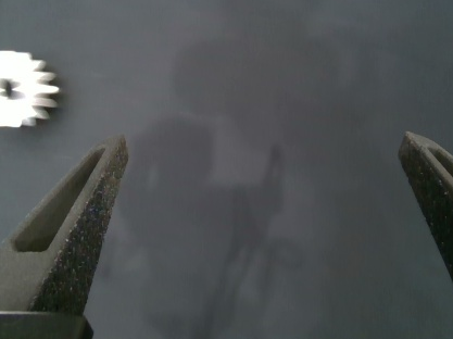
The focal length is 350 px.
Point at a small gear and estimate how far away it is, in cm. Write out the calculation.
Pixel: (10, 88)
Edge pixels: (8, 51), (8, 126)
Apparent size = 126 - 51 = 75 px
Real size ≈ 5.0 cm
Depth = focal length * real size / apparent size = 350 * 5.0 / 75 = 23.3 cm
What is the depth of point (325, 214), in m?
0.310
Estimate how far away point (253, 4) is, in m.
0.283
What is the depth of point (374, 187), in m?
0.314
